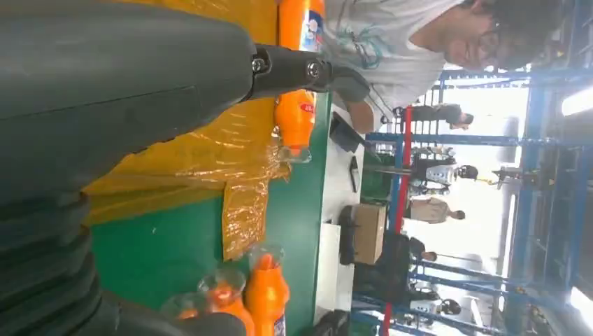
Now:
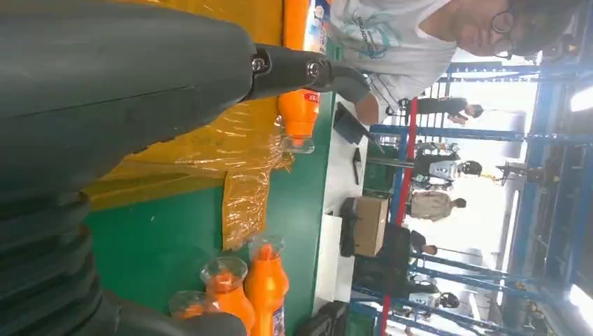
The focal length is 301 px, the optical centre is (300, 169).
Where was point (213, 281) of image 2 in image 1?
[211, 295]
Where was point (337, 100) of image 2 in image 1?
[332, 110]
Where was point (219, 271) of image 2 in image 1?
[216, 285]
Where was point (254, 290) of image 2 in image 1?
[255, 300]
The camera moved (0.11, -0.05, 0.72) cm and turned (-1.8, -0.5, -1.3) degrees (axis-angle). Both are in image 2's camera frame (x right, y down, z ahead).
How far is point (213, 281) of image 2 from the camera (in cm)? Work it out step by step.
Same point in image 1: (211, 295)
Lens distortion: small
Corrected for the turn = (211, 295) rotated by (1.8, 0.5, 1.3) degrees = (212, 282)
Parallax in x = 212 - 213 = -1 px, too small to triangulate
Depth ~ 36.3 cm
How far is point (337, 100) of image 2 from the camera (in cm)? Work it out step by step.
Same point in image 1: (332, 110)
Lens distortion: small
Corrected for the turn = (332, 110) rotated by (1.8, 0.5, 1.3) degrees = (336, 101)
Parallax in x = 336 - 337 = -1 px, too small to triangulate
Depth ~ 82.6 cm
